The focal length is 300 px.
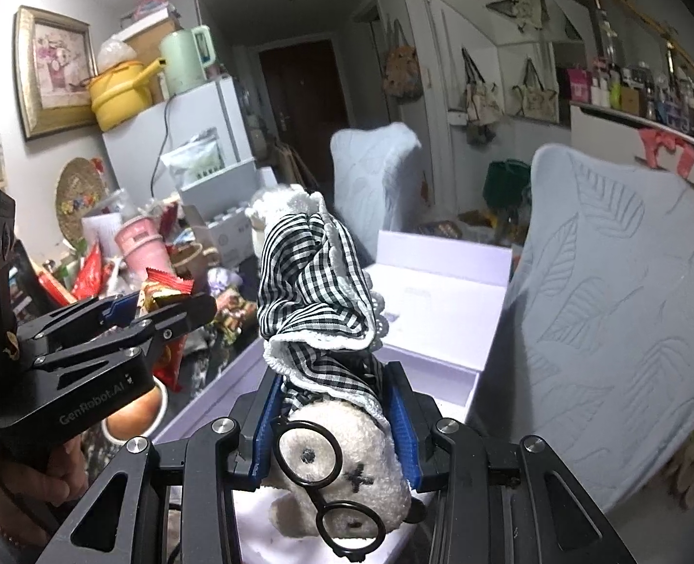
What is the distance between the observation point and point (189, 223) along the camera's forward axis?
55.3cm

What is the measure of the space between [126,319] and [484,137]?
2094 millimetres

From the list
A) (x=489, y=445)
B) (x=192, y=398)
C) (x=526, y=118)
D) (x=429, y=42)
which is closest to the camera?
(x=489, y=445)

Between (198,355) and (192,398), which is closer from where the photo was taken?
(192,398)

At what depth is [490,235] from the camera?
175.7 cm

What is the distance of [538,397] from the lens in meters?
0.361

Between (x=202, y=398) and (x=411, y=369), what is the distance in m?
0.204

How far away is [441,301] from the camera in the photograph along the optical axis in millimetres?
348

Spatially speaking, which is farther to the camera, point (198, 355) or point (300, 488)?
point (198, 355)

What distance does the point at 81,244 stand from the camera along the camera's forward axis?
1.608 ft

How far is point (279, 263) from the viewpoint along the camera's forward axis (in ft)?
0.380

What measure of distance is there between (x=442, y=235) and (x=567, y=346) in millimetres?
1391

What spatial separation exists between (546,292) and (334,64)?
12.332ft

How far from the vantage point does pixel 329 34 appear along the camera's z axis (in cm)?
271.2

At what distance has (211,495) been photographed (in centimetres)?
4.8

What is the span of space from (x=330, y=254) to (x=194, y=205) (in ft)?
1.622

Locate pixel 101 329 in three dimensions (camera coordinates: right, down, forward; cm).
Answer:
(-15.9, 3.0, 14.3)

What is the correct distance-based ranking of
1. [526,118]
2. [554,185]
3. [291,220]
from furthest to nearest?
1. [526,118]
2. [554,185]
3. [291,220]

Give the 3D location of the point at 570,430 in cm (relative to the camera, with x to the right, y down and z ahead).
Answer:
(31.9, 20.5, 29.4)

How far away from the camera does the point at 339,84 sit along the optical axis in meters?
3.115

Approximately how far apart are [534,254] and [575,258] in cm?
7.6

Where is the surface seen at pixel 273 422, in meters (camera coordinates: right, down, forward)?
(-0.023, 0.044, 0.084)
